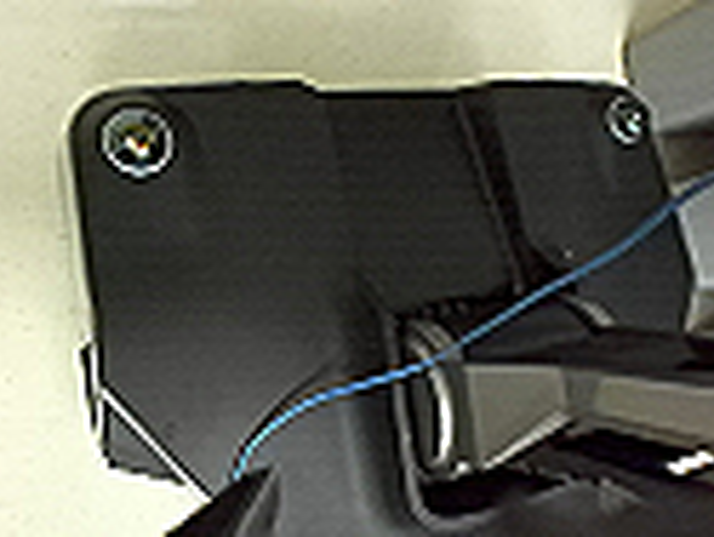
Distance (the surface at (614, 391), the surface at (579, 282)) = 11.2 in
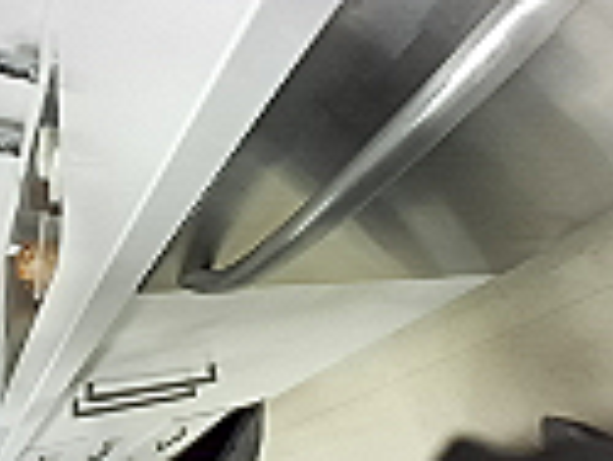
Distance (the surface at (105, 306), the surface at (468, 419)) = 35.2 in
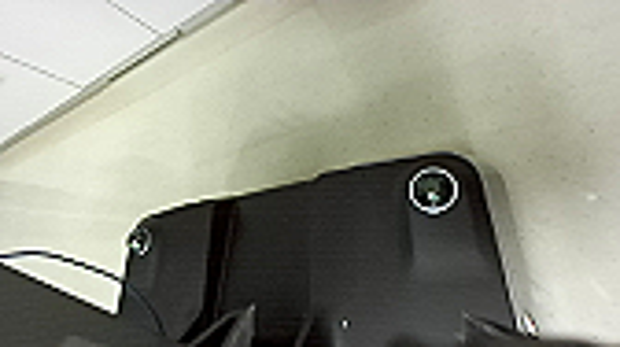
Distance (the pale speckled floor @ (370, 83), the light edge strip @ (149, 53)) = 34.8 in
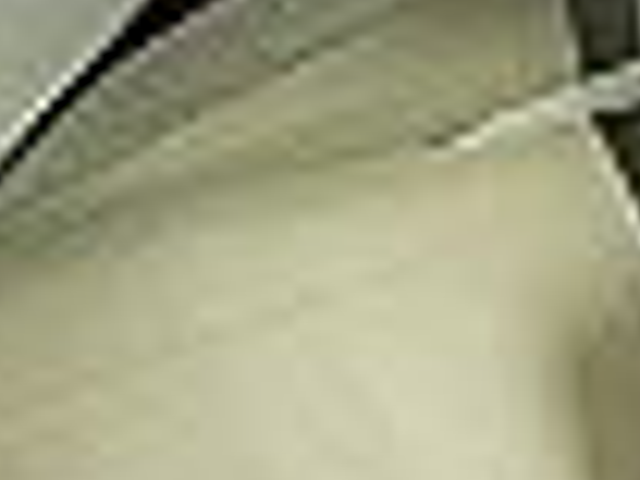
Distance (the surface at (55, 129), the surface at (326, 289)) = 23.6 in
